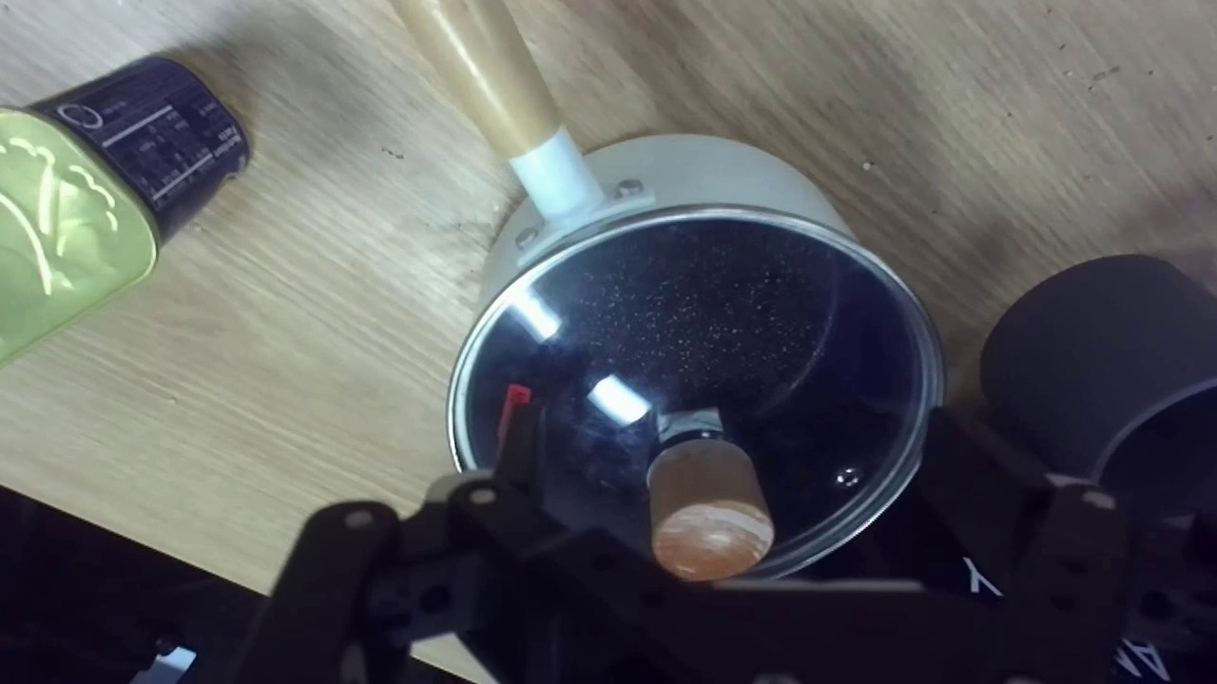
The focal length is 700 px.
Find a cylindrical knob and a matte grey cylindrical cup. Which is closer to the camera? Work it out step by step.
Cylindrical knob: at (705, 489), depth ≈ 21.3 cm
Matte grey cylindrical cup: at (1084, 351), depth ≈ 27.8 cm
Compare the depths: 21.3 < 27.8
Answer: cylindrical knob
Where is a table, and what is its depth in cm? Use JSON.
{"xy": [285, 381], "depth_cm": 32.8}
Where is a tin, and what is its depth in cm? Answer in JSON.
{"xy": [114, 191], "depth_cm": 18.9}
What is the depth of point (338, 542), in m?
0.10
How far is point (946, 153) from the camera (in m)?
0.27
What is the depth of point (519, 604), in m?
0.10
